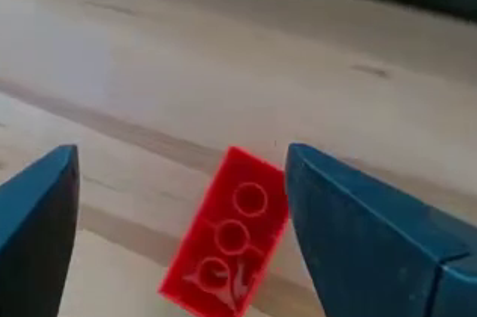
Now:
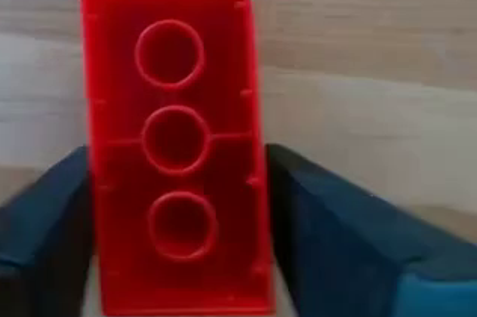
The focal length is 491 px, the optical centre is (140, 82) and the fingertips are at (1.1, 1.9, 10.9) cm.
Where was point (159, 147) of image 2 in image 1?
[226, 234]
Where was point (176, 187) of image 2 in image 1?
[219, 257]
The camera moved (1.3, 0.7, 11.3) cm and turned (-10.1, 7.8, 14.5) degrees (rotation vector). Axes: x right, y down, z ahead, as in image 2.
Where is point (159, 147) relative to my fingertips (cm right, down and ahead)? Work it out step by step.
Same point in image 1: (226, 234)
Lens distortion: small
Corrected for the turn = (226, 234) rotated by (10.1, -7.8, -14.5) degrees = (180, 126)
Shift in x = 180 - 159 = 21 px
Pixels from centre = 180 - 140 = 40 px
Depth = (focal length × move right - pixels from centre × move ahead) / shift = (491 × 1.3 - 40 × 11.3) / 21 = (638.3 - 452) / 21 = 186.3 / 21 = 8.9 cm
Right of the camera = (x - centre x) × depth / focal length = (159 - 140) × 8.9 / 491 = 0.3 cm
Down from the camera = (y - centre y) × depth / focal length = (147 - 82) × 8.9 / 491 = 1.2 cm
From the fingertips = (right, down, depth) - fingertips = (0.3, 1.2, 8.9) - (1.1, 1.9, 10.9) = (-0.8, -0.7, -2.0) cm
Between the fingers? maybe
